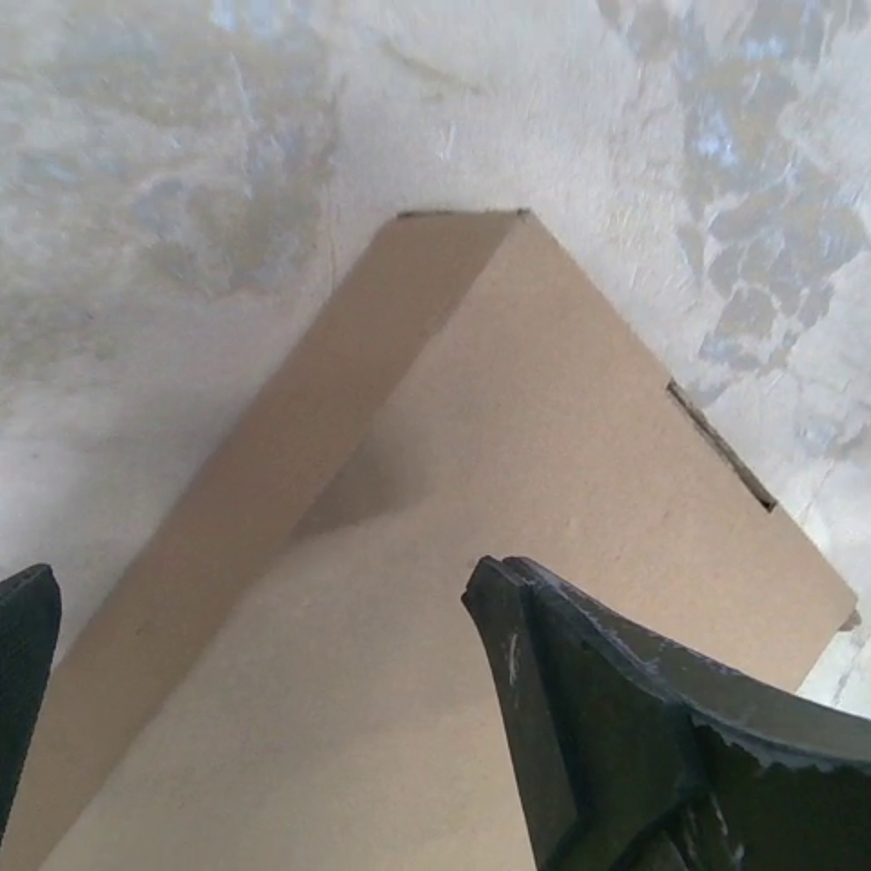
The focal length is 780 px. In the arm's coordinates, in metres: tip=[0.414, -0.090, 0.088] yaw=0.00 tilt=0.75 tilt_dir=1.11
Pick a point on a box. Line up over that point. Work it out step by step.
Box: at (271, 733)
Spot straight below the gripper: (255, 544)
Offset right in the picture: about 0.002 m
Offset up in the picture: about -0.042 m
Picture right, in the arm's axes = (cos(yaw), sin(yaw)) = (cos(0.00), sin(0.00)) = (1.000, 0.000)
Picture up, in the arm's axes = (-sin(yaw), cos(yaw)) = (0.000, 1.000)
Move = offset right * picture right + offset up * picture up = 0.002 * (1.000, 0.000) + (-0.042) * (0.000, 1.000) = (0.002, -0.042) m
Goal = tip + move = (0.414, -0.090) + (0.002, -0.042) = (0.416, -0.132) m
Distance to move = sqrt(0.002^2 + (-0.042)^2) = 0.042 m
Lined up before the move (within 0.02 m)? 0.042 >= 0.02, so no
